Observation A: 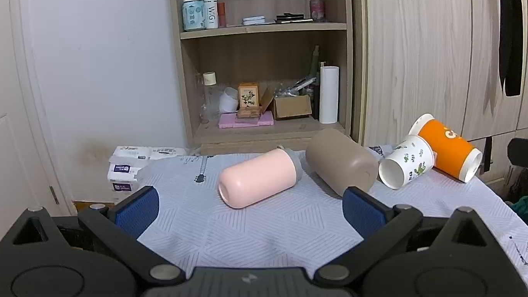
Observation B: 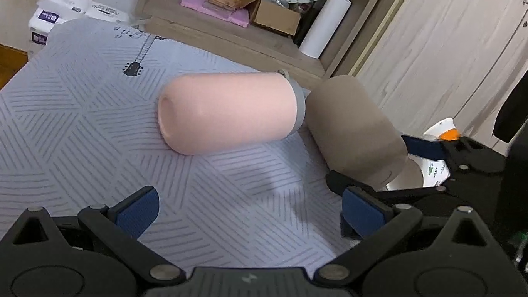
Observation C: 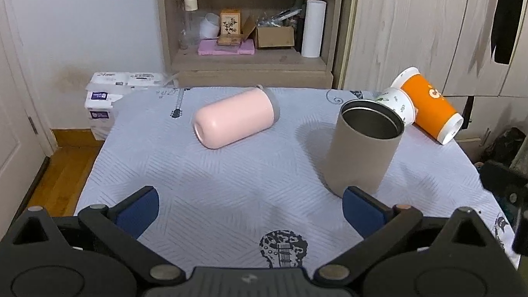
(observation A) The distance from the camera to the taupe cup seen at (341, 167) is 39.1 centimetres.
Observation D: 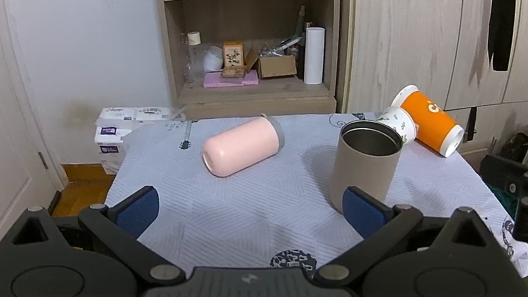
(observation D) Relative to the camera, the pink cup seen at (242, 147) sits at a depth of 41.2 centimetres.
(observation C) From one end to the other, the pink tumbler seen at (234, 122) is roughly 12.7 centimetres.
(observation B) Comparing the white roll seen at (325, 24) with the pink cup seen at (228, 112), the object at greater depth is the white roll.
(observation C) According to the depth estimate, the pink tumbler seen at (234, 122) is 39.5 centimetres from the camera.
